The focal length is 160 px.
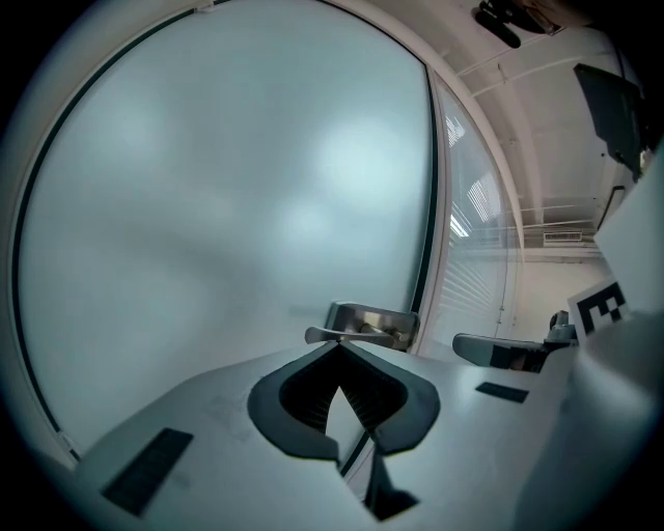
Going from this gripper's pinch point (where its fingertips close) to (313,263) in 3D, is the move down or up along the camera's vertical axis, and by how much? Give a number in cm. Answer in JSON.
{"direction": "up", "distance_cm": 5.5}

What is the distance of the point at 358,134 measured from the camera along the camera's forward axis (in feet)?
0.74

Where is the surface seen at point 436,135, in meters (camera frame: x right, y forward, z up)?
(0.286, 0.322, 0.369)

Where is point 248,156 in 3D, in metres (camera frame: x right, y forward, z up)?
(-0.110, 0.159, 0.138)

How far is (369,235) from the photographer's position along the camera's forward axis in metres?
0.24

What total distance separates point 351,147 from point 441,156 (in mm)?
281

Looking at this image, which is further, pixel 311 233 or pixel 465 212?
pixel 465 212

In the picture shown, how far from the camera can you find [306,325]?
0.21 m

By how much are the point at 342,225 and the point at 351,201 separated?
1.61 inches

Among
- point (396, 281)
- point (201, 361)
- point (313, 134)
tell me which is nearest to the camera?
point (201, 361)

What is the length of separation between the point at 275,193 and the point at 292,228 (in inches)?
1.97

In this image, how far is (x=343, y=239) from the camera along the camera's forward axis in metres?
0.23

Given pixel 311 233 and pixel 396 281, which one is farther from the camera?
pixel 396 281

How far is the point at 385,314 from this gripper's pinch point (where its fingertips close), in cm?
13.4

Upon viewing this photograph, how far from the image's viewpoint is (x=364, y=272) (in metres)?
0.25

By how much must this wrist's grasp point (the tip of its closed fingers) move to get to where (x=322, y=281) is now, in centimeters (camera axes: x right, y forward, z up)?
(-2.6, 10.5, 3.1)

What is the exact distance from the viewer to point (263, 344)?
18.2 cm

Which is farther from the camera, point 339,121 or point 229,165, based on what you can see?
point 339,121

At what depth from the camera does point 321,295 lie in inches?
8.48

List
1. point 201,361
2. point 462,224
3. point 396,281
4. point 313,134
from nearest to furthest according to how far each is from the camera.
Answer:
point 201,361, point 313,134, point 396,281, point 462,224

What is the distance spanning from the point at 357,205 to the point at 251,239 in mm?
159

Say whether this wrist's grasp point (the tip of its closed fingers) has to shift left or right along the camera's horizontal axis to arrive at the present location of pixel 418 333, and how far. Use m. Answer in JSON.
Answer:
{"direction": "right", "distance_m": 0.155}

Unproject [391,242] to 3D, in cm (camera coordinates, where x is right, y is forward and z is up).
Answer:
(9.9, 26.7, 4.1)

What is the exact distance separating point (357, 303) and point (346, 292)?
0.03 meters

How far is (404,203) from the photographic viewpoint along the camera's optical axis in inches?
10.87

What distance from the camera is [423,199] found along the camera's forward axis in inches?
11.90

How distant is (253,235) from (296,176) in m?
0.10
